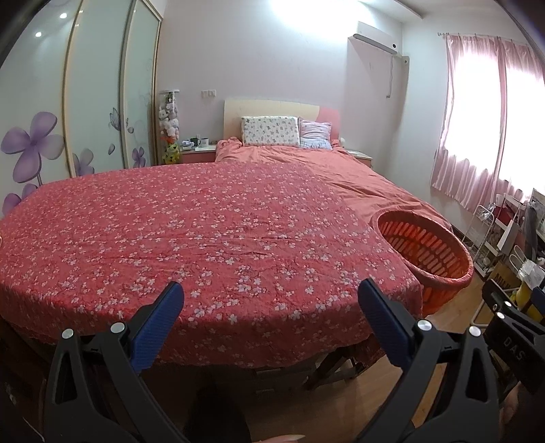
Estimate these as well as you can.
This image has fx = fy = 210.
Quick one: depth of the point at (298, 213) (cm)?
39.1 centimeters

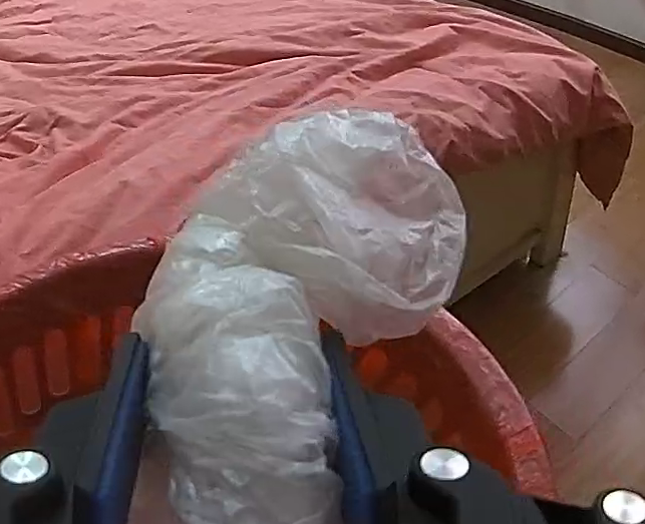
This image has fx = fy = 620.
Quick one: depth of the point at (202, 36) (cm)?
120.3 centimeters

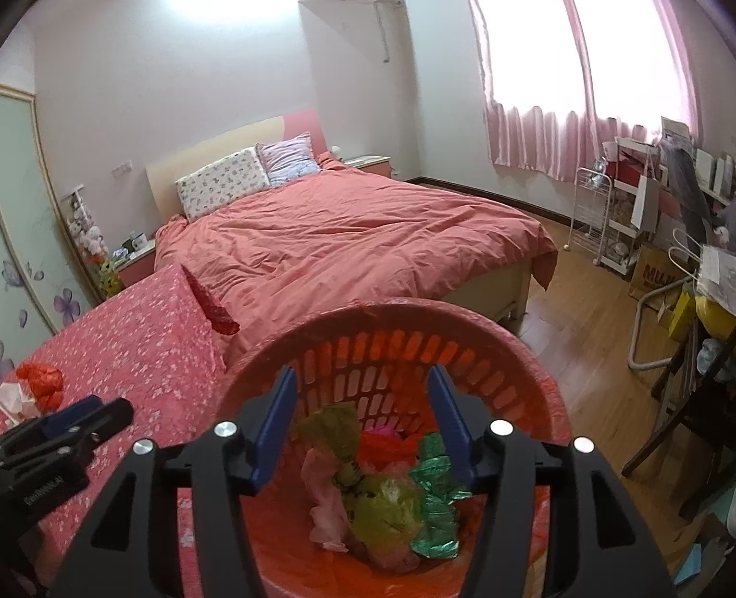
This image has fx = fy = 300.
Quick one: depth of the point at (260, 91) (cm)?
187.9 centimeters

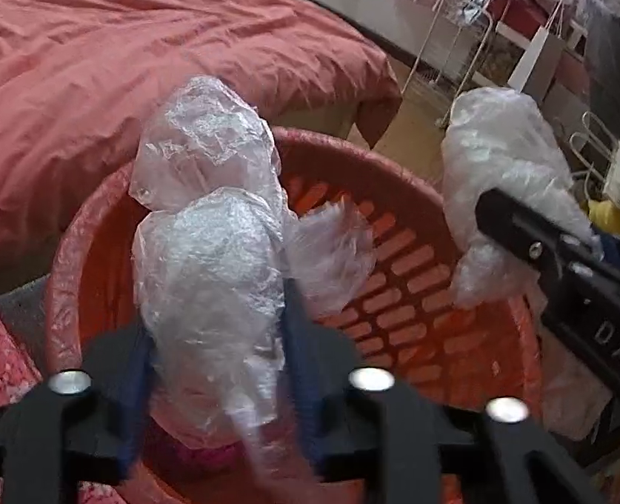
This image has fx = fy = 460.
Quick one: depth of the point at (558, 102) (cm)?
150.8 centimeters

